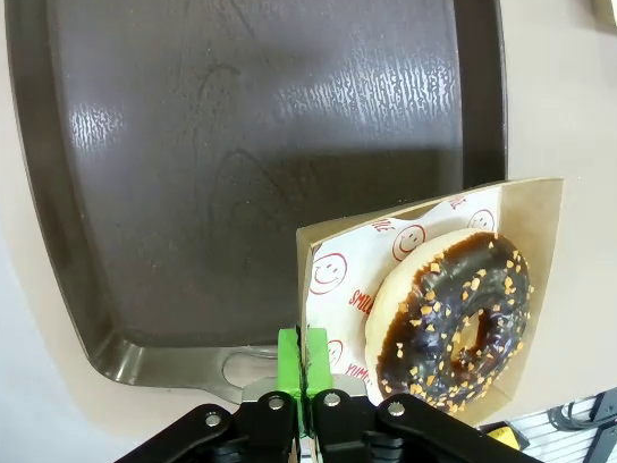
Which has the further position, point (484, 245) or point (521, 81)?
point (521, 81)

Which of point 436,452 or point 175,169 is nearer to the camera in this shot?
point 436,452

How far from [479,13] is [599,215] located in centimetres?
17.0

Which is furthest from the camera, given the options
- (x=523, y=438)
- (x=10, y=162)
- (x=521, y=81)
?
(x=523, y=438)

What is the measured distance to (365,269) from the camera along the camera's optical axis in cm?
14.5

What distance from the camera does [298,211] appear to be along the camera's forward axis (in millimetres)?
246

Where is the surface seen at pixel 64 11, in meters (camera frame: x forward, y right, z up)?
(0.200, -0.154, 0.138)

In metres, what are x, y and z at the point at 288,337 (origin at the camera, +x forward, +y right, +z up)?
(0.132, -0.006, -0.035)

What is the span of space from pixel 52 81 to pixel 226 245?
0.522 ft

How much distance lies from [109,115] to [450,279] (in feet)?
0.695

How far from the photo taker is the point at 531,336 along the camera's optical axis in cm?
18.6

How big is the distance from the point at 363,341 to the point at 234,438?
8.0 centimetres

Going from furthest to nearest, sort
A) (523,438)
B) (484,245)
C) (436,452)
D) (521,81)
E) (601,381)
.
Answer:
(523,438) → (601,381) → (521,81) → (484,245) → (436,452)

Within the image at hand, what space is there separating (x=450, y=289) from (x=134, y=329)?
0.765 ft

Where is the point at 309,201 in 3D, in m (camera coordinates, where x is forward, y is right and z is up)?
(0.243, 0.000, 0.018)

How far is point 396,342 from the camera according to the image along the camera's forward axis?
0.145 meters

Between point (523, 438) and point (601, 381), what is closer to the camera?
point (601, 381)

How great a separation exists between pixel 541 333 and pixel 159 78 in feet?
1.070

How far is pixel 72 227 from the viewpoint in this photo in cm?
24.5

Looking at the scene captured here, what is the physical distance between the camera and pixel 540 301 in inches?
6.87

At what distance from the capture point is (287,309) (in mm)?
270

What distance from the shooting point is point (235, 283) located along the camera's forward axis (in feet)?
0.865

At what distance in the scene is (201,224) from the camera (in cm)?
24.9
